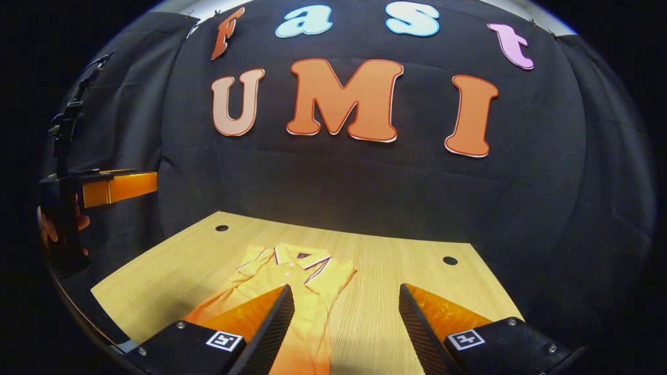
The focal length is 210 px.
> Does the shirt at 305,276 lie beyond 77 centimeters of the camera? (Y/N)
N
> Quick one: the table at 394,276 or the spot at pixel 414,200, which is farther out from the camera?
spot at pixel 414,200
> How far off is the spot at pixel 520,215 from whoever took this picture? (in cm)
54.0
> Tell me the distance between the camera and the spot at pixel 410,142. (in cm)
58.4
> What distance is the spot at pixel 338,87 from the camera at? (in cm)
57.6
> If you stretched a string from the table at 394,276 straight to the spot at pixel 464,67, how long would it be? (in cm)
73.8
